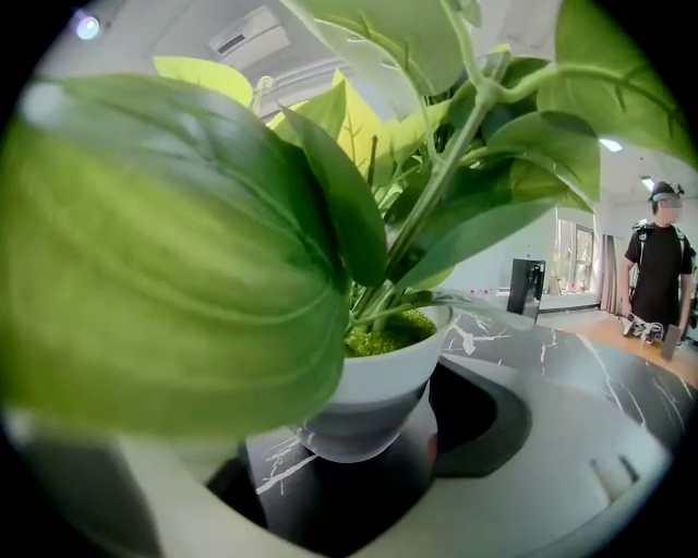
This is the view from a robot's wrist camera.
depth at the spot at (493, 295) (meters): 2.3
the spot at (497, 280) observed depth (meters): 2.3
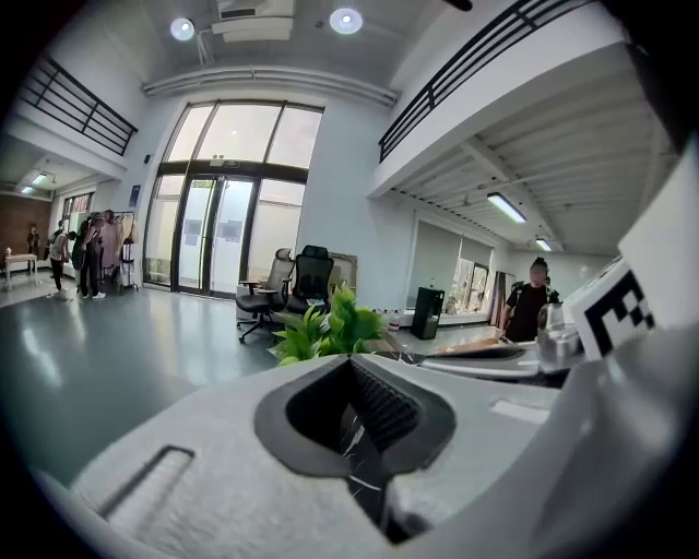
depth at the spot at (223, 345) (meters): 1.5
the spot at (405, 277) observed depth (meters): 3.5
